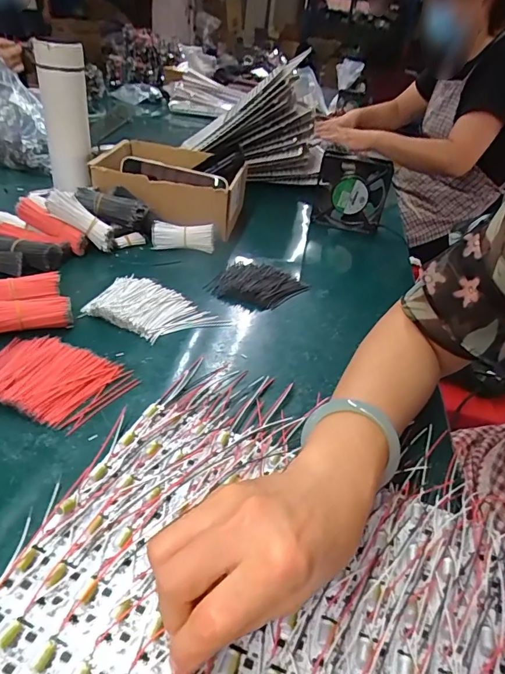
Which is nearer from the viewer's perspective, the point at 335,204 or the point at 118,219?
the point at 118,219

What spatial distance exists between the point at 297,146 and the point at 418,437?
655mm

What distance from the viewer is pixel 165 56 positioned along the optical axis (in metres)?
1.737

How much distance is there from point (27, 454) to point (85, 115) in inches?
25.19

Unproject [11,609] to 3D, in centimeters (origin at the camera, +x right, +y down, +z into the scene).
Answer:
(-13.4, 15.2, 24.2)

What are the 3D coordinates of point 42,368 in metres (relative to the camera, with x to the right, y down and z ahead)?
(-0.187, 0.028, 0.388)

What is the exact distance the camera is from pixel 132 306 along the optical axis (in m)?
0.488

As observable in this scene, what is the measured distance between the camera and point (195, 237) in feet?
2.076

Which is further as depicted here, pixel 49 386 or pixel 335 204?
pixel 335 204

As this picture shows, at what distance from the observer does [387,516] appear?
314 mm

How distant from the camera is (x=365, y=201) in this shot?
0.746 metres

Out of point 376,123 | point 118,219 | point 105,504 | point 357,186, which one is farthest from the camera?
point 376,123

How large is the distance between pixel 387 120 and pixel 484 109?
14.94 inches

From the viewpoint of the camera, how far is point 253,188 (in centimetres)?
87.6

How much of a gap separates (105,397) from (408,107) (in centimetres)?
139.6

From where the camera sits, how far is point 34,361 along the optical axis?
0.395 m

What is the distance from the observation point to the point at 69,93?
0.679 m

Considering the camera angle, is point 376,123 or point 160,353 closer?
point 160,353

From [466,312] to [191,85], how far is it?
1486 millimetres

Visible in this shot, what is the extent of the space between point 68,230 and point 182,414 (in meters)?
0.341

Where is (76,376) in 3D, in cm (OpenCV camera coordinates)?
(-15.8, 3.5, 39.0)

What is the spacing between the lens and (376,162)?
72.1 cm

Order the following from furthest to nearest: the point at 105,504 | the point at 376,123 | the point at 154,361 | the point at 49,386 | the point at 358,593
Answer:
the point at 376,123, the point at 154,361, the point at 49,386, the point at 105,504, the point at 358,593
